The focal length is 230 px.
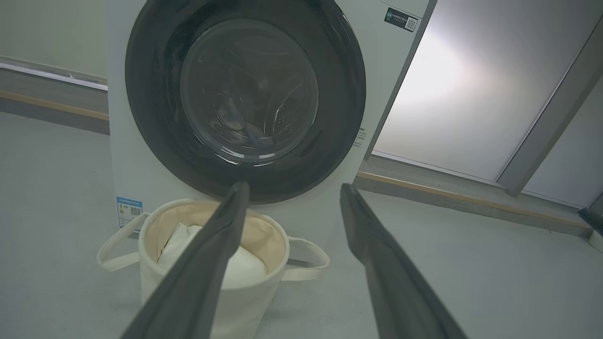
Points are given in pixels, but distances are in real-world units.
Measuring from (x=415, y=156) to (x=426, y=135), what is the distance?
0.169 meters

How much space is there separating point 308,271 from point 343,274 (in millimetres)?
329

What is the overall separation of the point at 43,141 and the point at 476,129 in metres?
2.584

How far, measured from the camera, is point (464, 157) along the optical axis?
5.870 ft

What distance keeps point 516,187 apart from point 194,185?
228.5cm

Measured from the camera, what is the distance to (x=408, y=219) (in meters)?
1.242

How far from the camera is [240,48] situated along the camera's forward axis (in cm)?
49.1

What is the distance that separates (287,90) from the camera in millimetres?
526

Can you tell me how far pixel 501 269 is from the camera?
3.426ft

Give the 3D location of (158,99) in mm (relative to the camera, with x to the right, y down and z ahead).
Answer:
(-293, -134, 478)

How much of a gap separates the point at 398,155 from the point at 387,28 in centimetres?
143.8

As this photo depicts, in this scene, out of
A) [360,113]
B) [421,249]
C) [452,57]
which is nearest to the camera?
[360,113]

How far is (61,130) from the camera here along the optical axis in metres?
1.141

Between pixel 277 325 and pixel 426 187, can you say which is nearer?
pixel 277 325

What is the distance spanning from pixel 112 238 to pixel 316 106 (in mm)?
528

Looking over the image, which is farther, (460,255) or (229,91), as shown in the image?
(460,255)

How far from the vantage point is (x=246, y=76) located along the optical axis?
0.527 m

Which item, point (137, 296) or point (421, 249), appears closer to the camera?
point (137, 296)

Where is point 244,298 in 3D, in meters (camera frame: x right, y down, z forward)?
(-0.103, 0.251, 0.429)

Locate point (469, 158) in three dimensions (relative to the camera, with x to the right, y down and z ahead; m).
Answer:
(1.330, -0.039, 1.791)

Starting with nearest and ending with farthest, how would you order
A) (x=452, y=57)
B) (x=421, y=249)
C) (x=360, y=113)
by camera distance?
(x=360, y=113)
(x=421, y=249)
(x=452, y=57)

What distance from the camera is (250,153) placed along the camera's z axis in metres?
0.610

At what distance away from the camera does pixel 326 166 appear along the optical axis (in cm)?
54.9
